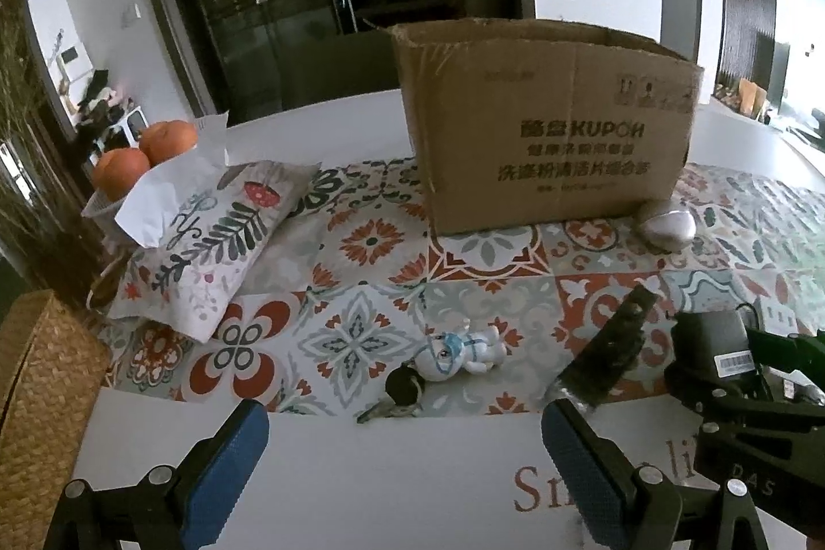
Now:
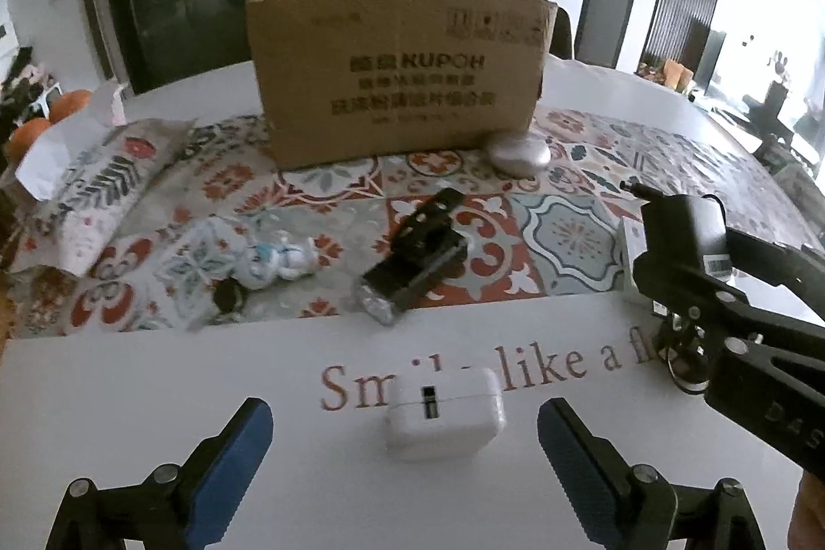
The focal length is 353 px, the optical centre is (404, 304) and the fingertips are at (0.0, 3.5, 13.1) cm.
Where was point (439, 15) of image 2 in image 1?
[608, 81]
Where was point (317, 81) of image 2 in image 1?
[486, 144]
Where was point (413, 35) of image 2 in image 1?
[583, 101]
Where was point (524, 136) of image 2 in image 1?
[670, 205]
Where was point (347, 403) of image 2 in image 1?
[539, 503]
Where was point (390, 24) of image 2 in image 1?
[562, 88]
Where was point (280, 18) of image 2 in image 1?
[448, 69]
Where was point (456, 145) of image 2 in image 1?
[607, 213]
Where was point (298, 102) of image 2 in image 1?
[463, 165]
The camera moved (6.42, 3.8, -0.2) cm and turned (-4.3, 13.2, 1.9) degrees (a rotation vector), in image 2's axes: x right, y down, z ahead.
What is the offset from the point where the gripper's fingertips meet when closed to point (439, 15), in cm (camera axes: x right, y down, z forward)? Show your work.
In image 1: (608, 81)
Lens distortion: too large to triangulate
Estimated depth ≈ 18.6 cm
Right of the camera ≈ 2.5 cm
Down from the camera ≈ -20.4 cm
Offset = (right, down, depth) - fingertips = (2.5, -20.4, 18.6) - (0.0, 3.5, 13.1) = (2.5, -23.9, 5.5) cm
Is that point where the fingertips would close? no
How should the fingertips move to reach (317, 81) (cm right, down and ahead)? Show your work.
In image 1: (486, 144)
Lens distortion: too large to triangulate
Estimated depth ≈ 21.6 cm
Right of the camera ≈ -6.4 cm
Down from the camera ≈ -16.4 cm
Offset = (right, down, depth) - fingertips = (-6.4, -16.4, 21.6) - (0.0, 3.5, 13.1) = (-6.4, -19.9, 8.5) cm
Is that point where the fingertips would close? no
